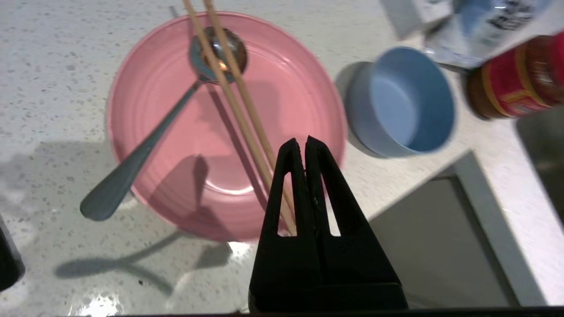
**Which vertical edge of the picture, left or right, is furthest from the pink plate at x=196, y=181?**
right

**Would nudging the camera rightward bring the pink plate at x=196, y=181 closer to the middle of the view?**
no

